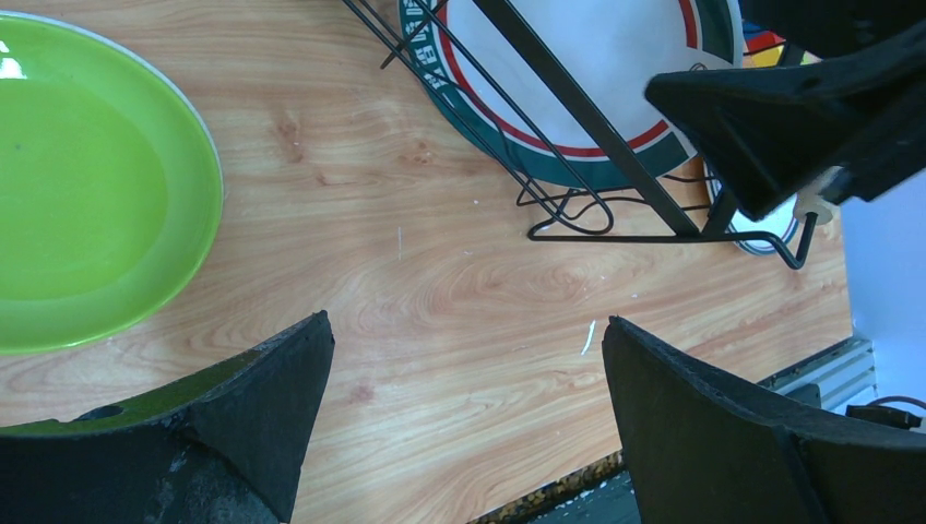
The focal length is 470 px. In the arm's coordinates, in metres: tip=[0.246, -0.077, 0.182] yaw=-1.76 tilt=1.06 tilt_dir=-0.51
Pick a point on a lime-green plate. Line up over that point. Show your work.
Lime-green plate: at (87, 186)
Where the gripper would land: (330, 312)
Gap right in the image ≈ -0.126 m
Gap up in the image ≈ 0.061 m
Image right, in the arm's axes = (cos(yaw), sin(yaw)) = (cos(-1.76), sin(-1.76)) = (-0.188, -0.982)
Image up, in the arm's axes = (-sin(yaw), cos(yaw)) = (0.982, -0.188)
Move = gap right × image right + gap up × image up = -0.126 × (-0.188, -0.982) + 0.061 × (0.982, -0.188) = (0.084, 0.112) m
Goal = tip + move = (0.246, -0.077) + (0.084, 0.112) = (0.330, 0.035) m
Distance to move = √(0.084² + 0.112²) = 0.140 m
Lined up before the move (within 0.02 m)? 0.140 ≥ 0.02, so no
